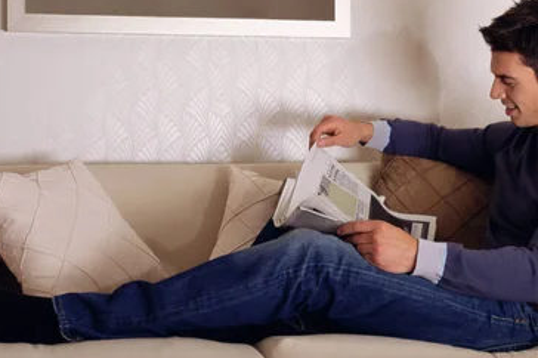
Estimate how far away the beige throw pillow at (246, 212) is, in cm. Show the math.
Edges: (234, 166), (213, 258)
Real size ≈ 23.2 cm
Size in the image = √((234 - 213)² + (258 - 166)²) = 94 px
Focal length ≈ 1090 px
Distance from the camera = focal length × real size / size in the image = 1090 × 23.2 / 94 = 269.0 cm
